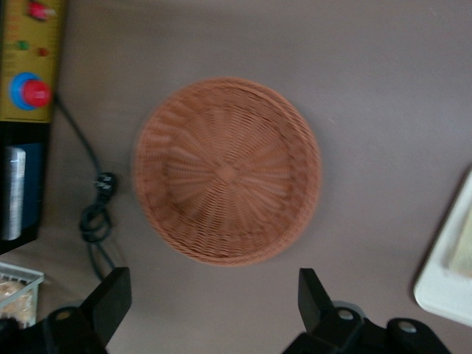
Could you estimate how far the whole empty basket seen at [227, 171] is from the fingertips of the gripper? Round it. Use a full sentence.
The distance from the fingertips to the whole empty basket seen at [227, 171] is 33 centimetres.
